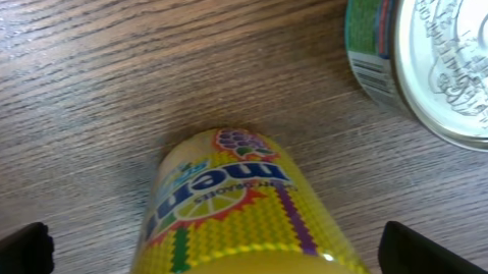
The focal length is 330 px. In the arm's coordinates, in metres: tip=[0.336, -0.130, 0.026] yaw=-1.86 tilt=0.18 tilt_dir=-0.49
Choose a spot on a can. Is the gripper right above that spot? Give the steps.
Can: at (443, 23)
Going straight down, the gripper lands at: (211, 180)
Gap right in the image ≈ 0.061 m
Gap up in the image ≈ 0.061 m
Image right, in the arm's axes = (cos(yaw), sin(yaw)) = (cos(-1.86), sin(-1.86)) = (-0.285, -0.958)
Image up, in the arm's axes = (-sin(yaw), cos(yaw)) = (0.958, -0.285)
Move = gap right · image right + gap up · image up = 0.061 · (-0.285, -0.958) + 0.061 · (0.958, -0.285) = (0.041, -0.076) m
New position = tip + move = (0.336, -0.130) + (0.041, -0.076) = (0.377, -0.206) m
Length of the move = √(0.041² + (-0.076)²) = 0.086 m
Lined up (within 0.02 m)? 0.086 ≥ 0.02, so no
